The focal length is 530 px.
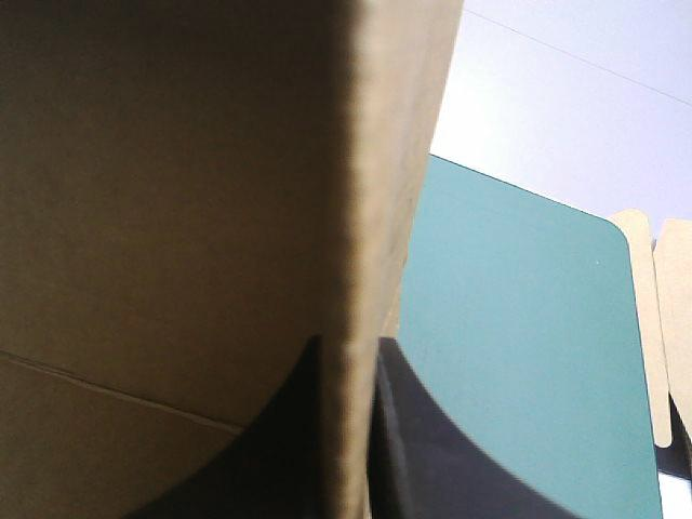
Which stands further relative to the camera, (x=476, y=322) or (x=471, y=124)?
(x=471, y=124)

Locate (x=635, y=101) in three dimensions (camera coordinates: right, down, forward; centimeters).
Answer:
(46.0, -21.1, 85.4)

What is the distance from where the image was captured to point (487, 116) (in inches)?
28.55

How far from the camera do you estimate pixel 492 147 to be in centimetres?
69.9

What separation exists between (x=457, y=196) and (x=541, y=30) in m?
0.403

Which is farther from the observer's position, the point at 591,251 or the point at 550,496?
the point at 591,251

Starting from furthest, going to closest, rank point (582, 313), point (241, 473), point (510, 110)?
point (510, 110)
point (582, 313)
point (241, 473)

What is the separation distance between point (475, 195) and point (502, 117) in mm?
153

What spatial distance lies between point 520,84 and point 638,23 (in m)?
0.382

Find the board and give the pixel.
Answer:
(216,195)

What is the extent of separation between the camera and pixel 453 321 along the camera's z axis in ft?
1.805

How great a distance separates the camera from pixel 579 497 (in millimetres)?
501

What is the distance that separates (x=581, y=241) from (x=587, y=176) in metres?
0.115

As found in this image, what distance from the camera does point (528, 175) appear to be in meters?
0.695

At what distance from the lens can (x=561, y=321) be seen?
59.6 centimetres

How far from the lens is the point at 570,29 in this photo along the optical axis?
89.4 centimetres

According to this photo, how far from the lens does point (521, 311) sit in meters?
0.585

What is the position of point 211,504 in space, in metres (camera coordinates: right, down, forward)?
(-0.015, 0.030, 0.060)
